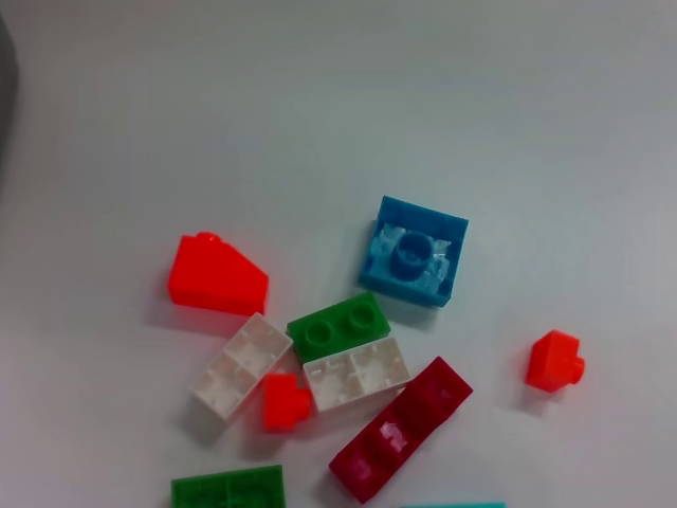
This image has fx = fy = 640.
[request] Could you tell me the width of the green block at pixel <351, 323> (centimeters)?
[reply] I'd estimate 1.5 cm.
[request] How long is the green block at pixel <351, 323> physically (centimeters)?
[reply] Best guess, 3.0 cm.
[request] Give the true size of the small white block at pixel <259, 344> along its longest axis. Measure in centimeters.
[reply] I make the small white block at pixel <259, 344> about 3.0 cm.
[request] How far is the green block at pixel <351, 323> from me, looking through this camera (centimeters)?
[reply] Around 20.3 cm.
[request] How wide should I open the fingers to get around the small white block at pixel <259, 344> (centimeters)?
[reply] Around 1.5 cm across.
